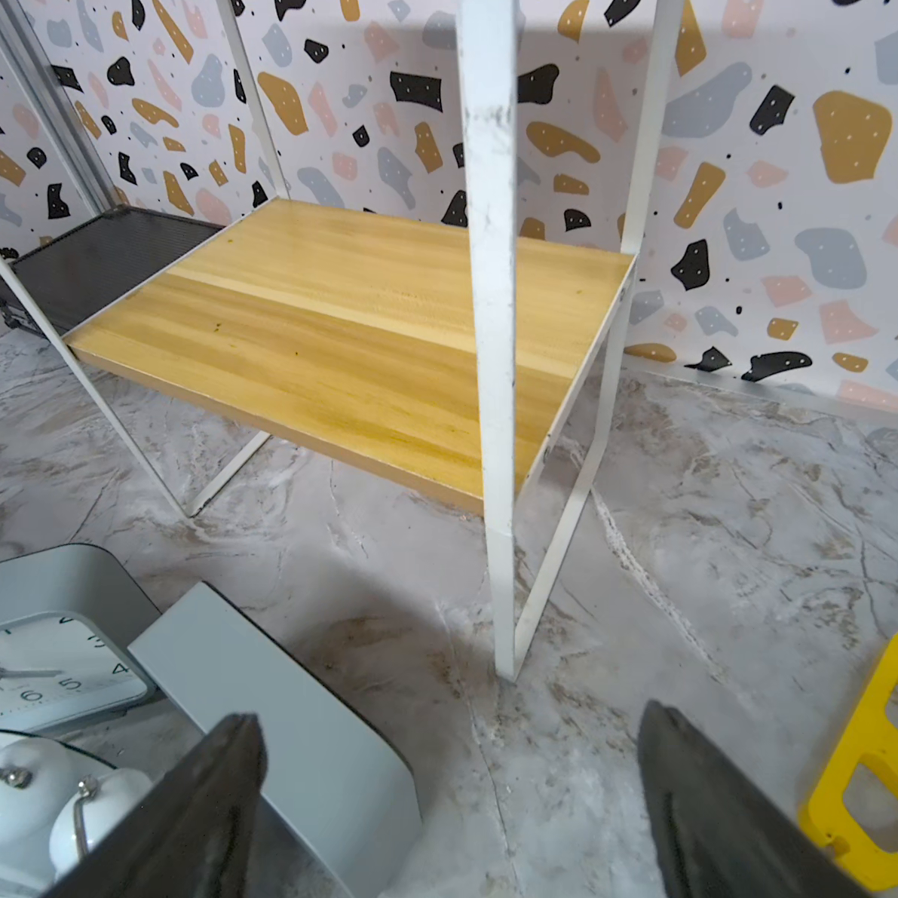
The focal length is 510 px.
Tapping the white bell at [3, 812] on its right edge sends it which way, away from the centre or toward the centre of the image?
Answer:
away from the centre
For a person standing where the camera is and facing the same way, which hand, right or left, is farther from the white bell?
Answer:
right
